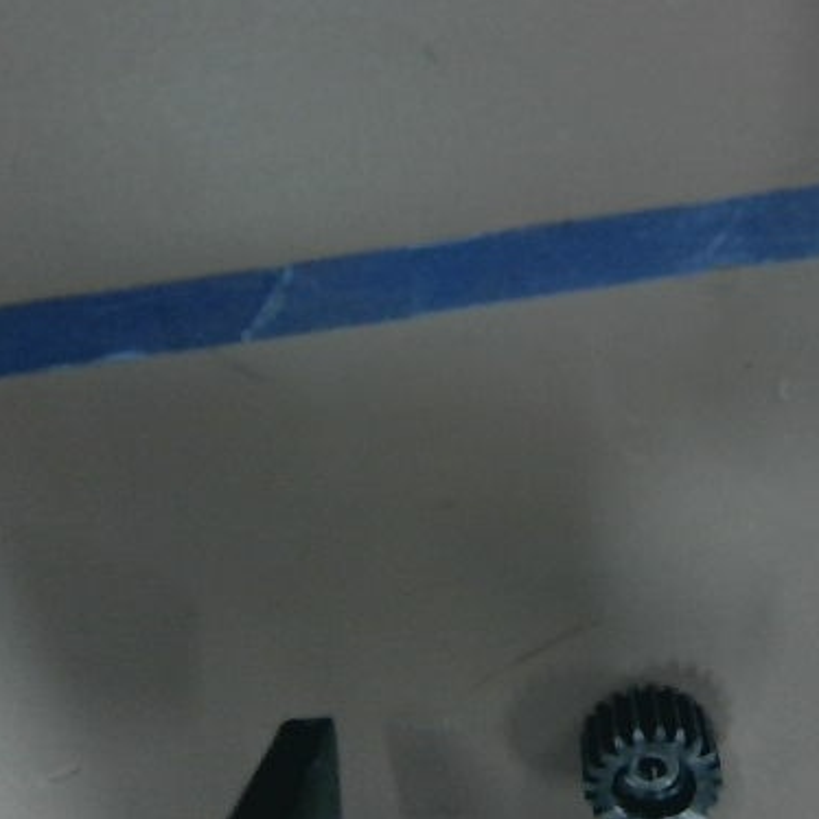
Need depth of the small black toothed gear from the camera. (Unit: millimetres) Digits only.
161
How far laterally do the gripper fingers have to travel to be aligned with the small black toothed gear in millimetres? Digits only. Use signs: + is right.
+2
